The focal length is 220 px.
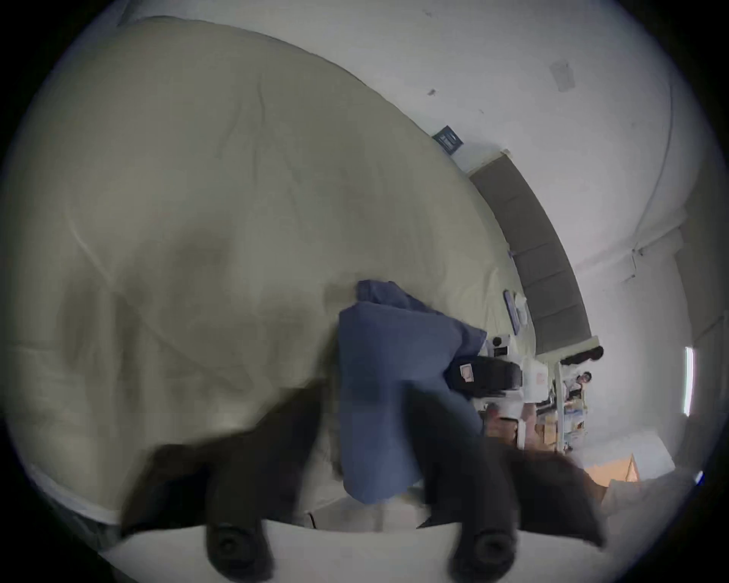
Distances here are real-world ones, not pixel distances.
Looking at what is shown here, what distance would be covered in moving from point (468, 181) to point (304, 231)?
46.60 inches

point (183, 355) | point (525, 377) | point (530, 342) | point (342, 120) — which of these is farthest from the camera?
point (530, 342)

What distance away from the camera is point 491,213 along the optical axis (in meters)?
0.95

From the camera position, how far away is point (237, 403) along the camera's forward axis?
0.10 m

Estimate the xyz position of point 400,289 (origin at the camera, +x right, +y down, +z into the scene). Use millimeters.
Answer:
(39, -4, 235)

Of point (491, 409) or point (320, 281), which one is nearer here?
point (320, 281)

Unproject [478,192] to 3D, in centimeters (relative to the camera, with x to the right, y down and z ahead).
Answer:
(66.6, -58.7, 106.0)

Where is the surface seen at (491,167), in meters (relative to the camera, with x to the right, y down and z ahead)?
(0.767, -0.761, 1.017)

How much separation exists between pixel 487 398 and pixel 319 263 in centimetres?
26.9

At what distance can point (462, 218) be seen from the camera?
553mm

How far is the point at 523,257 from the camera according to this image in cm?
84.1

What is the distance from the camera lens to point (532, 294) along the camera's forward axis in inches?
31.22

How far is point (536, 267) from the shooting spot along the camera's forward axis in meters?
0.79

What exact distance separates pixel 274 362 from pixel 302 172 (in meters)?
0.18

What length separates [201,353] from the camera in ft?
0.32

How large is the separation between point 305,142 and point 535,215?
1.12 m

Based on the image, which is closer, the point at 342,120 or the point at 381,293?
the point at 381,293

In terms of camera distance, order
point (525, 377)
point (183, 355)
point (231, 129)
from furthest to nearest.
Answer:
point (525, 377)
point (231, 129)
point (183, 355)

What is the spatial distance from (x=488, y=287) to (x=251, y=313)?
1.845ft

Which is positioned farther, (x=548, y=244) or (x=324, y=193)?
(x=548, y=244)

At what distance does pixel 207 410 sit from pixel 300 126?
0.31 m

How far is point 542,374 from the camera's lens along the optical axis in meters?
0.23

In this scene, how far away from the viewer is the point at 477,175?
42.71 inches
